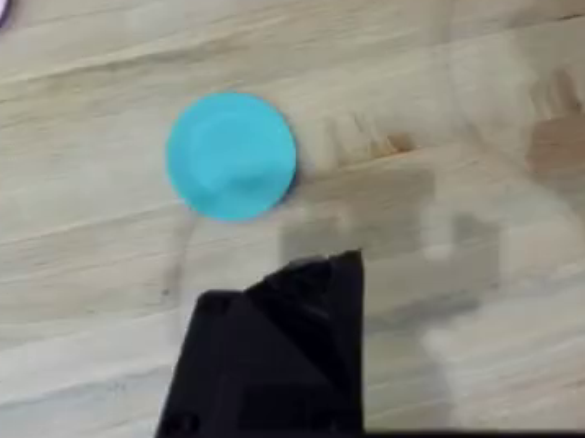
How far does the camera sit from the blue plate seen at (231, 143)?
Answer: 53.8 centimeters.
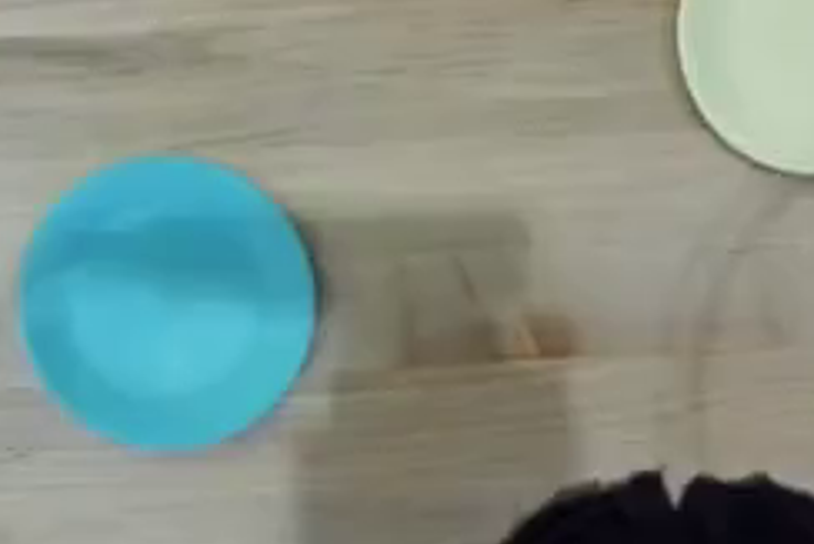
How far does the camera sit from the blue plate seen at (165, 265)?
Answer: 48.1 centimeters.
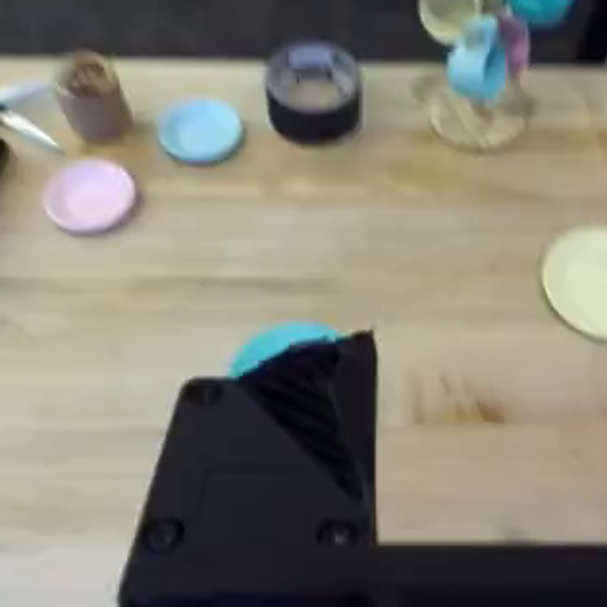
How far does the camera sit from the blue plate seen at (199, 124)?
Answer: 69.6 centimeters.
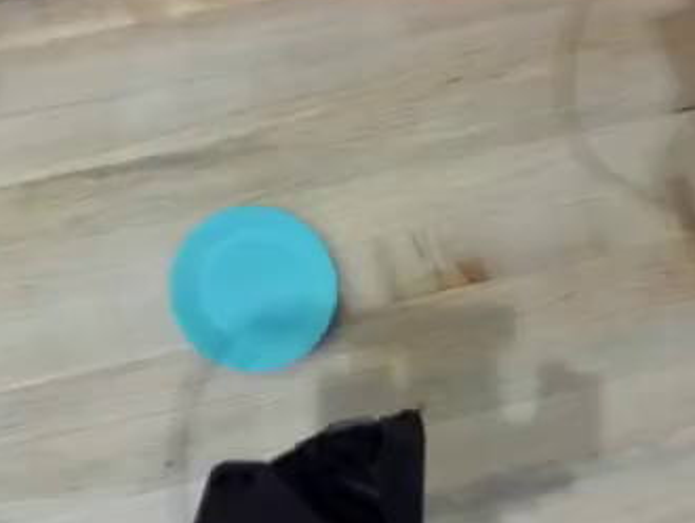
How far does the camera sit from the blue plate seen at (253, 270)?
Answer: 53.8 centimeters.
